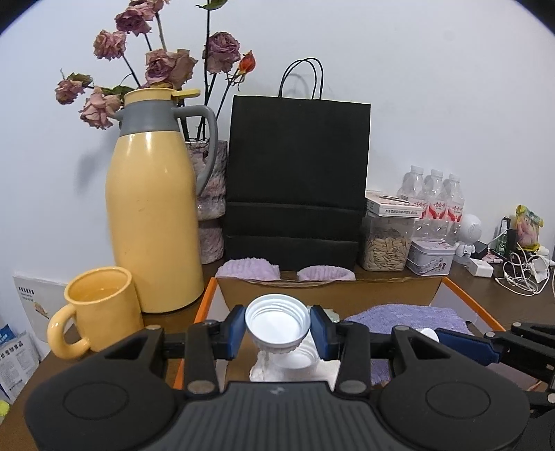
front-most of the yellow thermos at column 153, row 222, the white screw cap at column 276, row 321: white screw cap
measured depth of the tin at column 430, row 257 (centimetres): 47.8
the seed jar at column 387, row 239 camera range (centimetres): 48.0
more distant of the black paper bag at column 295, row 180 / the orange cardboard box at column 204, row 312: black paper bag
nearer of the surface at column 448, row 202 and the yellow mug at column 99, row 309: yellow mug at column 99, row 309
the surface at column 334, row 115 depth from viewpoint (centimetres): 40.5
